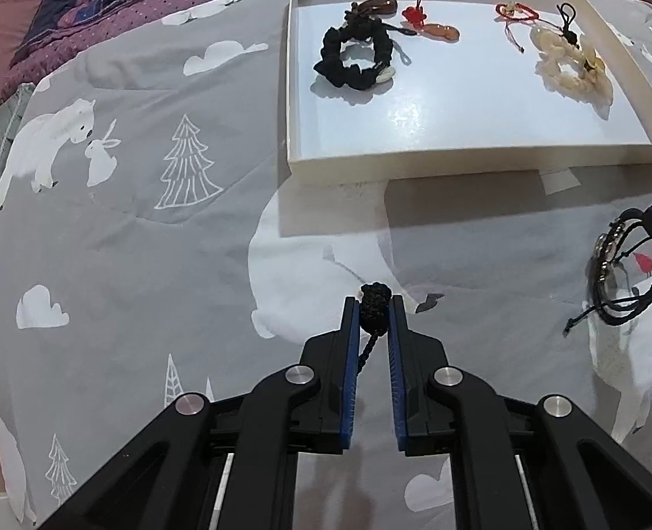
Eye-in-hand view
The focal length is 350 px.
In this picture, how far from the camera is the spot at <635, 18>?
Roughly 25.9 centimetres.
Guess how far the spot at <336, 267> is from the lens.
The camera is 20.8 centimetres from the spot at <336, 267>.
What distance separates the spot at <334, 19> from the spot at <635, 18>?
Around 44.5 centimetres.
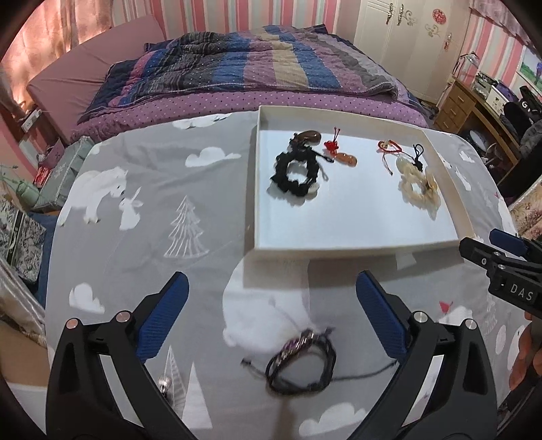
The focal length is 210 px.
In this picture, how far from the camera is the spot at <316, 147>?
Roughly 30.3 centimetres.
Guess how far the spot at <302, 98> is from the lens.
The camera is 87.3 centimetres from the spot at <302, 98>.
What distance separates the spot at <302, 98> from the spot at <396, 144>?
Around 70.5 centimetres.
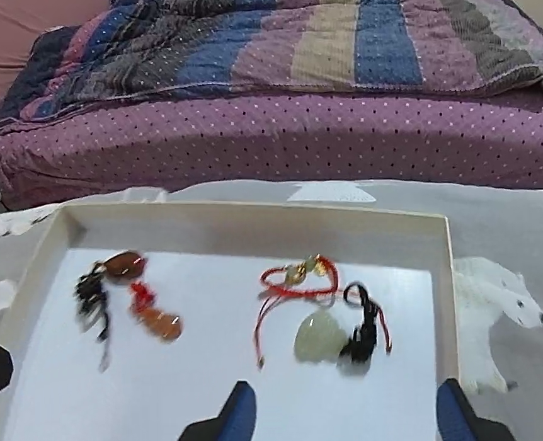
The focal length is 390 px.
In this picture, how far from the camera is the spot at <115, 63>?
Roughly 121.4 centimetres.
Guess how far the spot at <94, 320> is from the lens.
The camera is 27.6 centimetres from the spot at <94, 320>.
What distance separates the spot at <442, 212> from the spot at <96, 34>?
Around 154.6 centimetres.
